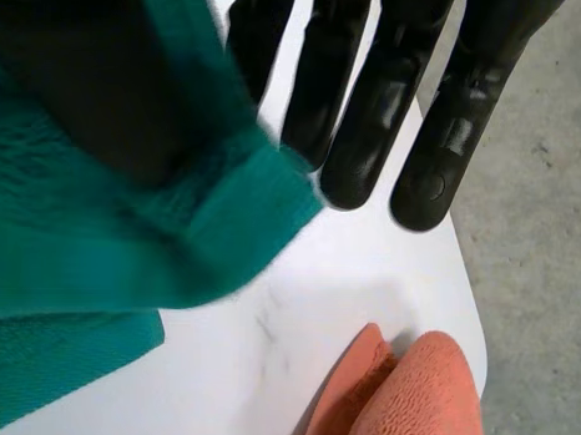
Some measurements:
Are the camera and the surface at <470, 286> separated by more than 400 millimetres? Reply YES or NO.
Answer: YES
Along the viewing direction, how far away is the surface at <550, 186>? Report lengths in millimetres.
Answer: Around 523 millimetres
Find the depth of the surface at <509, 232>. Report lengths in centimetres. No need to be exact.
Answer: Around 56 centimetres
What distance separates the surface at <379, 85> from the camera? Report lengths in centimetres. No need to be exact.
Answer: Around 13 centimetres
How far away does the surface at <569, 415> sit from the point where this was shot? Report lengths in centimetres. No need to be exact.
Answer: Around 58 centimetres
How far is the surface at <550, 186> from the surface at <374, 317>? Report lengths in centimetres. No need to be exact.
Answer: Around 29 centimetres
